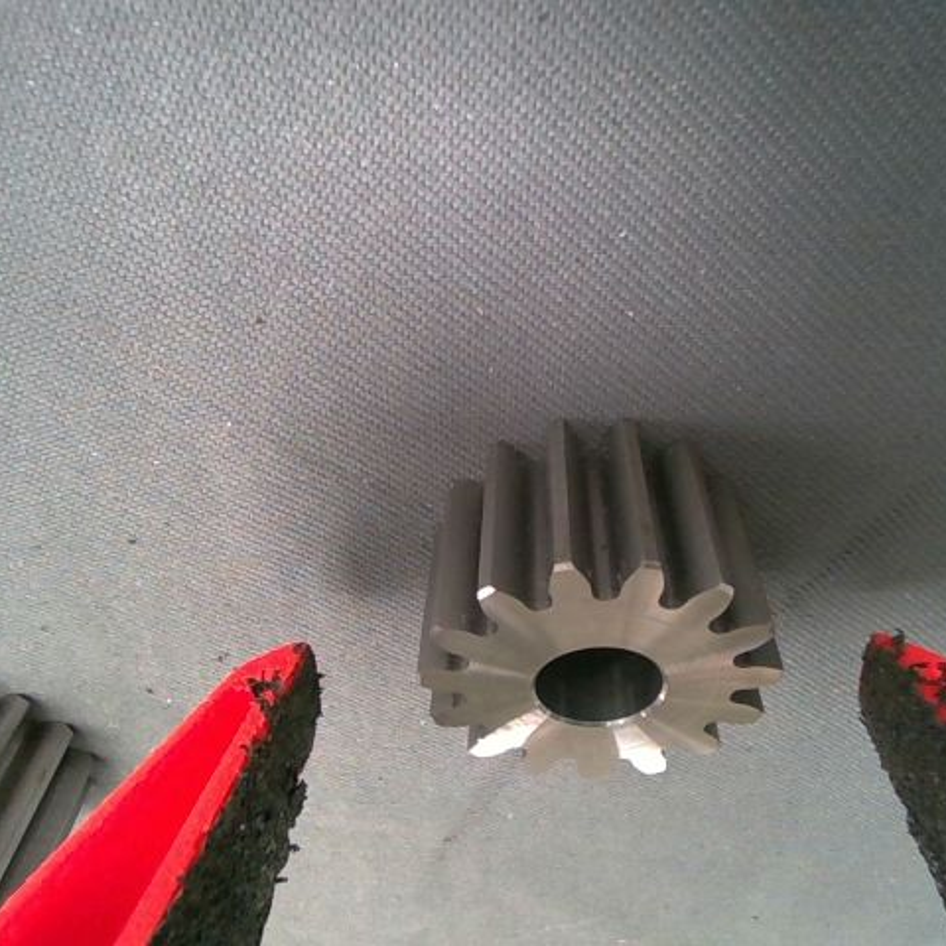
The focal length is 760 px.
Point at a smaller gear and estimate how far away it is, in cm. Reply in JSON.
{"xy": [596, 613], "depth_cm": 7.9}
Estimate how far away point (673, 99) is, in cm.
7.1
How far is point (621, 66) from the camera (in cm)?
6.9
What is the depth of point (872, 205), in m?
0.077
